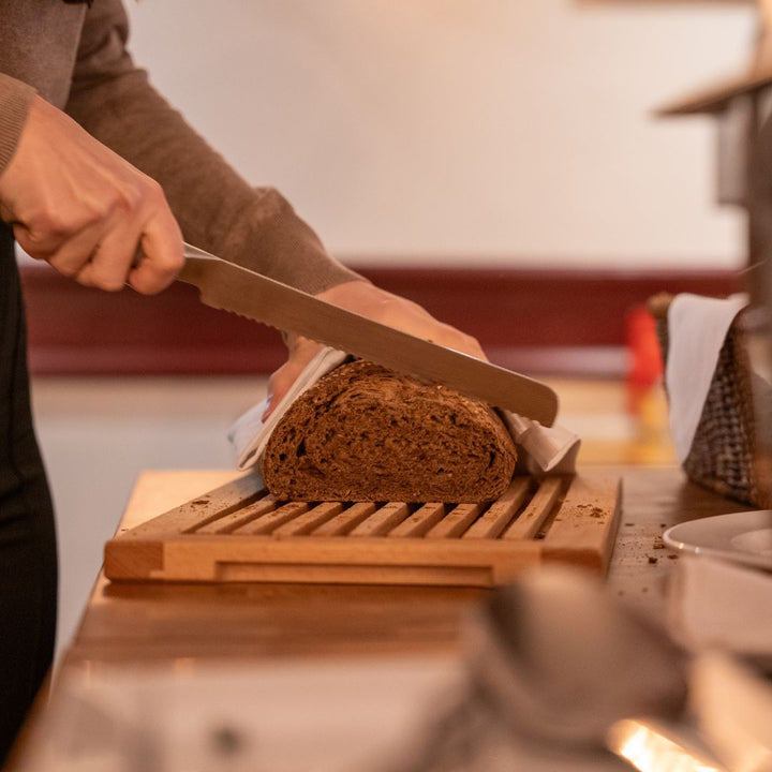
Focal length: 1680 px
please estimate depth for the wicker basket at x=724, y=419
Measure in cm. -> 97.5
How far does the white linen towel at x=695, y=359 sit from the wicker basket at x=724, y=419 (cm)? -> 4.1
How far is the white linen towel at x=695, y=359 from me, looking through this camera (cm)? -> 99.2
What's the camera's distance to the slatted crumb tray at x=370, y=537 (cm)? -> 82.2
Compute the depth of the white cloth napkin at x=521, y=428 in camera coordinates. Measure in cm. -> 97.6
